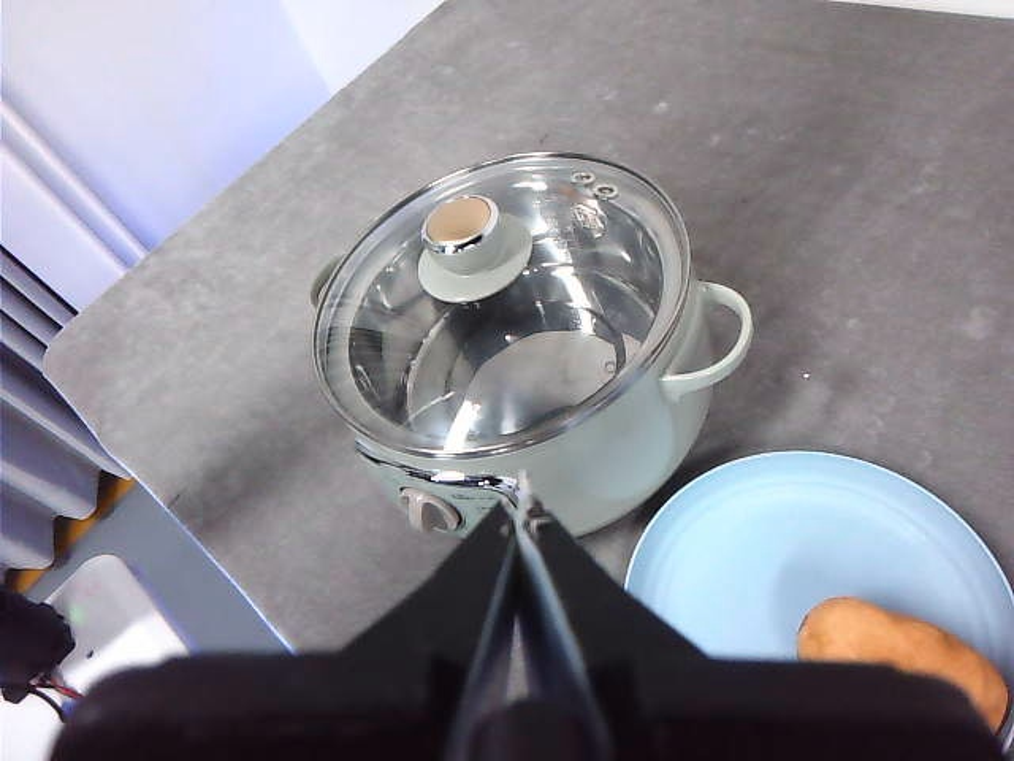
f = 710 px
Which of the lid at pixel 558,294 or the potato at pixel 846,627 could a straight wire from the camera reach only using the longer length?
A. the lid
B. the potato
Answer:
A.
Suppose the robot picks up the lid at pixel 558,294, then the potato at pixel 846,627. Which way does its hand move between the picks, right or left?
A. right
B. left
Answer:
A.
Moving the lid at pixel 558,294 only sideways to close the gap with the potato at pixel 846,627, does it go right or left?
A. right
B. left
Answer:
A.
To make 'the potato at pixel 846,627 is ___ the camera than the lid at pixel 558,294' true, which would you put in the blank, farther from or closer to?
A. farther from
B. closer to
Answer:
B.
